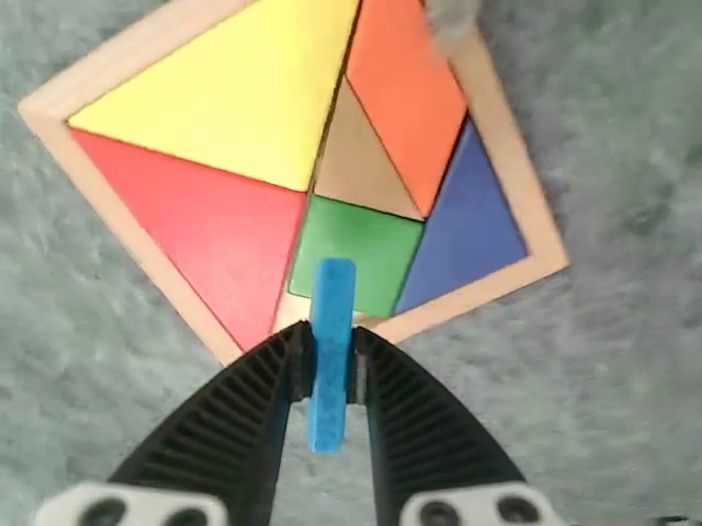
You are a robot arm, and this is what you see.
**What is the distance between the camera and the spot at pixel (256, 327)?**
The camera is 18.6 centimeters from the spot at pixel (256, 327).

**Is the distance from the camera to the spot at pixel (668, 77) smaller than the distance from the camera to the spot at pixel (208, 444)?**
no

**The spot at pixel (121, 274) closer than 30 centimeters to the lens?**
yes

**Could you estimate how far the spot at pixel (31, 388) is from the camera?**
Roughly 19.9 centimeters.

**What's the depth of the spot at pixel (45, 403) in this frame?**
20.2 centimeters or so.

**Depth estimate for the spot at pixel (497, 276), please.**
Roughly 17.6 centimeters from the viewpoint.

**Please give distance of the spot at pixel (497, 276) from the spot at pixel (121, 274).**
It comes to 13.5 centimeters.

